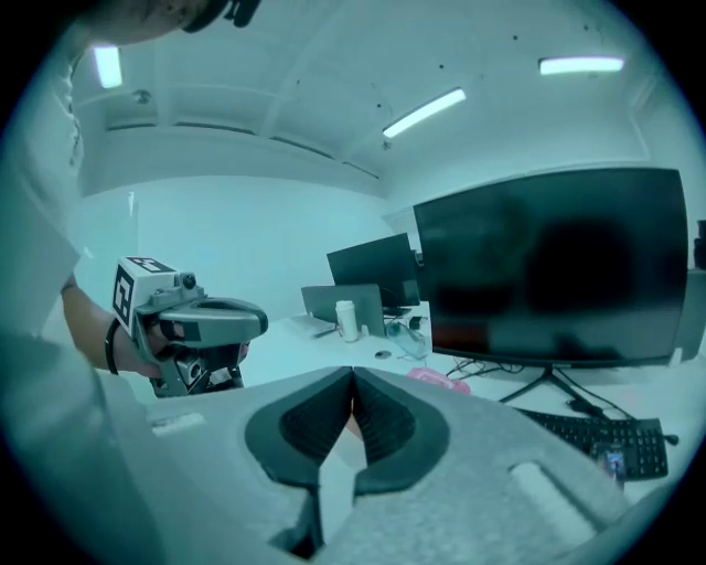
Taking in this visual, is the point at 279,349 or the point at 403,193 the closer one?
the point at 279,349

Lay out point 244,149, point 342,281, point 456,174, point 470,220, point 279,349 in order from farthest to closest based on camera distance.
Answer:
1. point 456,174
2. point 244,149
3. point 342,281
4. point 279,349
5. point 470,220

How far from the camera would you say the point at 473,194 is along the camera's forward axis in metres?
0.26

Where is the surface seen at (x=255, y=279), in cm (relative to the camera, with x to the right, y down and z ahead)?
(-120.1, -2.3, 184.3)

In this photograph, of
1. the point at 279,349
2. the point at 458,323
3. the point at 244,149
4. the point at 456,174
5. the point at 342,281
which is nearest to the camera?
the point at 458,323

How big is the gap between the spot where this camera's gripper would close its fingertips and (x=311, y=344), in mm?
811

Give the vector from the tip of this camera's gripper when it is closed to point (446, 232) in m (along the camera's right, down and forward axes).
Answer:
(0.204, -0.159, 0.215)

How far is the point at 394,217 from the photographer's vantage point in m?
3.69

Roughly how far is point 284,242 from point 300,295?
76.0 centimetres

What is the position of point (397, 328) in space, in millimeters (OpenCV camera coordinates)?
(199, 214, 731)

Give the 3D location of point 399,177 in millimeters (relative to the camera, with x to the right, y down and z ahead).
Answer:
(1060, -2425, 3403)

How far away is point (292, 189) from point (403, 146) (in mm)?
2510

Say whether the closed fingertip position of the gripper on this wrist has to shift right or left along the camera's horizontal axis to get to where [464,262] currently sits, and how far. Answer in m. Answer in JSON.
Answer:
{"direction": "right", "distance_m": 0.239}

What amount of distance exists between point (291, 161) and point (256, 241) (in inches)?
60.31

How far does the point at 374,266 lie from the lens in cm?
93.9

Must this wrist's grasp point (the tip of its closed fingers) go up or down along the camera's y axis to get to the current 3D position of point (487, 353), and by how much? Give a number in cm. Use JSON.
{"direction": "down", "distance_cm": 11.2}

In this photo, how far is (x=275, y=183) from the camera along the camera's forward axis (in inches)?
81.25

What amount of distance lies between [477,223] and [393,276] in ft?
2.00

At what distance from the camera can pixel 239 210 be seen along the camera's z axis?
1.74 metres

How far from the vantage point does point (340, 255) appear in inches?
43.65

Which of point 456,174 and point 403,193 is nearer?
point 456,174

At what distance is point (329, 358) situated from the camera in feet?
2.23

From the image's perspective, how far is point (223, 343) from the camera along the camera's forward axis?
12.5 centimetres

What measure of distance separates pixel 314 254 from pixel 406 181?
2710mm

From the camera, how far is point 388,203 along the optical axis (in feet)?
12.49

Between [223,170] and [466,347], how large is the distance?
9.371ft

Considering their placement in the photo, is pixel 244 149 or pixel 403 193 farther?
pixel 403 193
